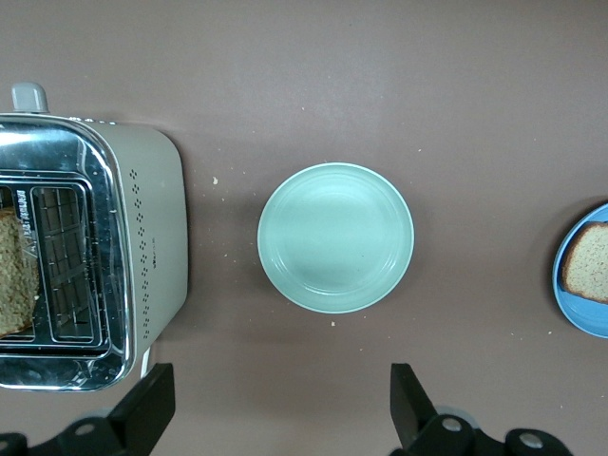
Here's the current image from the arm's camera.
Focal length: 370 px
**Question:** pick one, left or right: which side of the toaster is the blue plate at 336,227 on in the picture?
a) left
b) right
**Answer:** b

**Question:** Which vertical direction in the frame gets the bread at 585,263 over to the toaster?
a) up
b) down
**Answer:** a

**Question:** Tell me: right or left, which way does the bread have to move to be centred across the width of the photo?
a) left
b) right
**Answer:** a

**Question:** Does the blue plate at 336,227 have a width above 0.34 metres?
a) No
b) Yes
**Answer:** a

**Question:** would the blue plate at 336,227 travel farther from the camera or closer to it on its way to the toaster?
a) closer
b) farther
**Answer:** a

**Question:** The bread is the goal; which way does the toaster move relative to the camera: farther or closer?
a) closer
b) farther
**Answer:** b

